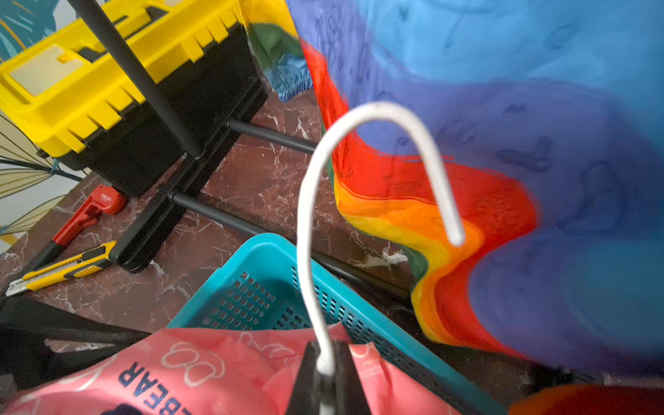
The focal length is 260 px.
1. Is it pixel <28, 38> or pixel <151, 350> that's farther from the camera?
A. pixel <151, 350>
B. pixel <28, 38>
B. pixel <28, 38>
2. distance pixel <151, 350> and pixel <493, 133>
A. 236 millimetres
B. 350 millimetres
A. 236 millimetres
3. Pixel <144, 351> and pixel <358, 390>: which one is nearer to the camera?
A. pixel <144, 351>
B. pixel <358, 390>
B. pixel <358, 390>
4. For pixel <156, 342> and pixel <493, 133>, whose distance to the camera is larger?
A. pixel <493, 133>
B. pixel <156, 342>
B. pixel <156, 342>
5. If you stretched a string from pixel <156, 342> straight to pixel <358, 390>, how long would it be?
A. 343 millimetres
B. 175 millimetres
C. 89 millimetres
B. 175 millimetres
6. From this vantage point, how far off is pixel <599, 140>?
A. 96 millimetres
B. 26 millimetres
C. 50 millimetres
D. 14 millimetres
A. 96 millimetres
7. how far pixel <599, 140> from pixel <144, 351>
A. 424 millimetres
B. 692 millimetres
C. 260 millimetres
C. 260 millimetres
